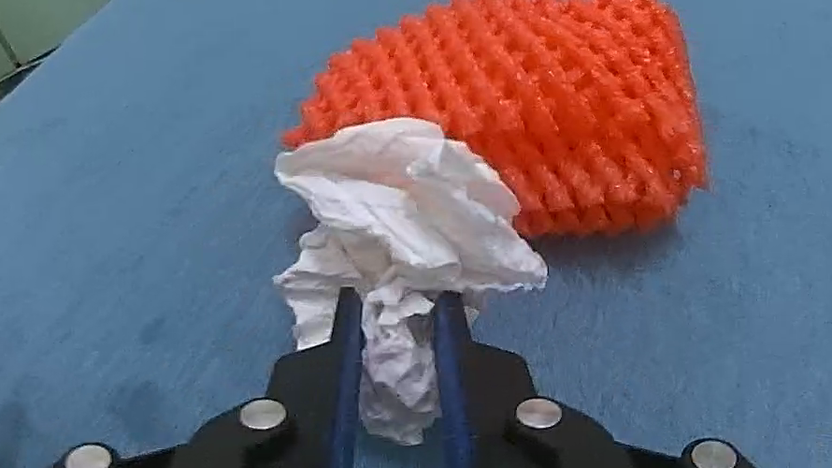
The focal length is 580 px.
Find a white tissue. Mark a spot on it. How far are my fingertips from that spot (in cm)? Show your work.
Where the fingertips would meet: pixel (402, 315), depth ≈ 12.9 cm
White tissue: pixel (415, 218), depth ≈ 12.0 cm
Ahead = object depth - fingertip depth = 12.0 - 12.9 = -0.9 cm
Right of the fingertips ≈ 0.3 cm
Down from the fingertips ≈ -2.4 cm
Distance = sqrt(ahead^2 + right^2 + down^2) = sqrt((-0.9)^2 + 0.3^2 + (-2.4)^2) = 2.6 cm
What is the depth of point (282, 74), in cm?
24.3
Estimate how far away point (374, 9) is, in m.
0.266
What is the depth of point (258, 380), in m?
0.146
